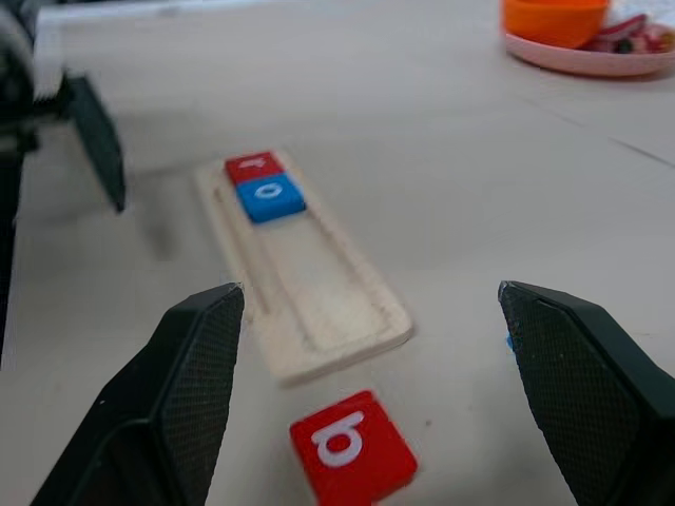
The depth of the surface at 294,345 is 0.161 meters.
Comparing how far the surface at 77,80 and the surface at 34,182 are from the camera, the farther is the surface at 34,182.
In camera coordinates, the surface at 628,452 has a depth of 0.061 meters.
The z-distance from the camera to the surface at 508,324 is 0.101 meters.
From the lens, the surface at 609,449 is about 0.065 meters away.
